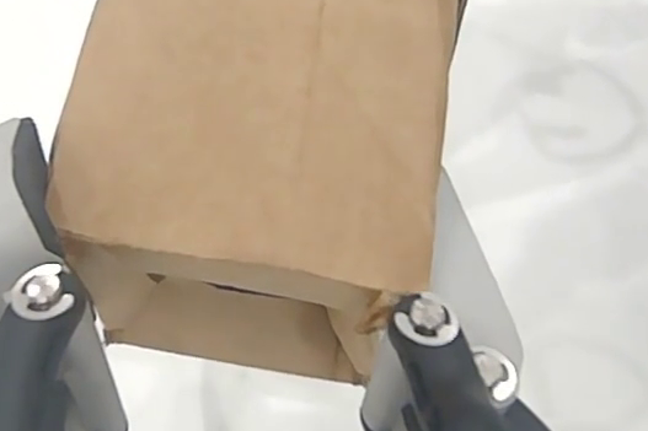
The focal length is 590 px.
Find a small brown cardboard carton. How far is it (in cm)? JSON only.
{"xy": [251, 134], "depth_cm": 10.8}
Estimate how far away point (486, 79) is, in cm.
36.0
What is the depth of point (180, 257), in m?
0.100
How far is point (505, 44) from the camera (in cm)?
37.2
